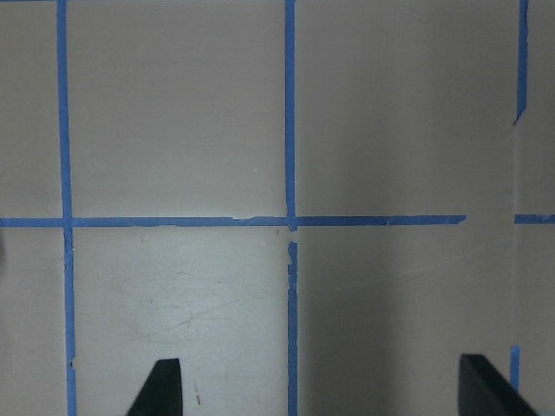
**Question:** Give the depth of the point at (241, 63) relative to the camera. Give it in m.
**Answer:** 0.478

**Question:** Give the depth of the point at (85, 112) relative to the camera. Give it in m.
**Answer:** 0.484

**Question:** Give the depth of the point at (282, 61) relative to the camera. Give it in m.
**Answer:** 0.477

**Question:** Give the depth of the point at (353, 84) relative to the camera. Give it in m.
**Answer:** 0.477

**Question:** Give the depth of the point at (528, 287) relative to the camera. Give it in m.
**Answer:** 0.486

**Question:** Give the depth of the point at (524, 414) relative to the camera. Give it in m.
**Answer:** 0.111

